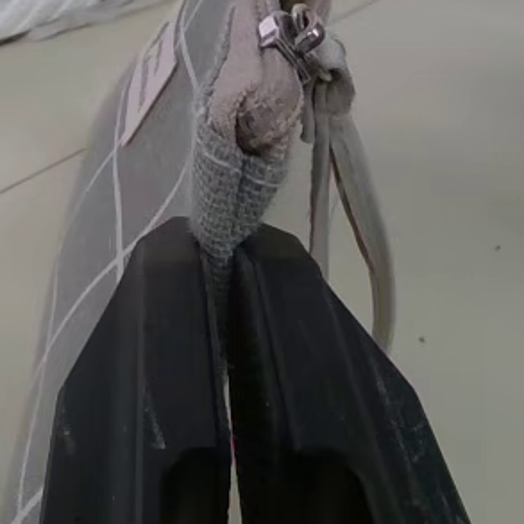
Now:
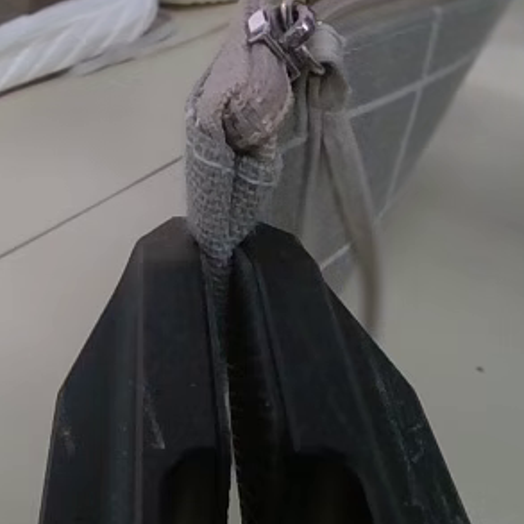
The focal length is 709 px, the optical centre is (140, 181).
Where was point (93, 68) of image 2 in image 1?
[50, 33]
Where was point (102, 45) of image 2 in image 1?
[60, 9]
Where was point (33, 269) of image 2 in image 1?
out of view
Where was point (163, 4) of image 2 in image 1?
out of view
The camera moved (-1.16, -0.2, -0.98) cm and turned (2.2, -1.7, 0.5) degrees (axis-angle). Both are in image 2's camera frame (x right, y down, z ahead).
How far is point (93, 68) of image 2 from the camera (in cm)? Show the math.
Same point in image 1: (50, 33)
Lens distortion: small
With the camera's turn undone = (50, 33) rotated by (-2.2, 1.7, -0.5) degrees = (71, 62)
Disparity in x = 71 - 93 = -22 px
Pixels from centre = 71 - 140 = -69 px
Depth = (focal length * move right - pixels from centre * move ahead) / disparity = (709 * (-1.16) - (-69) * (-0.98)) / (-22) = (-822.44 - 67.62) / (-22) = -890.06 / (-22) = 40.5 cm
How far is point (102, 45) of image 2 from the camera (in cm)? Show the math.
Same point in image 1: (60, 9)
Lens distortion: small
With the camera's turn undone = (60, 9) rotated by (-2.2, 1.7, -0.5) degrees = (80, 39)
Disparity in x = 80 - 102 = -22 px
Pixels from centre = 80 - 140 = -60 px
Depth = (focal length * move right - pixels from centre * move ahead) / disparity = (709 * (-1.16) - (-60) * (-0.98)) / (-22) = (-822.44 - 58.8) / (-22) = -881.24 / (-22) = 40.1 cm
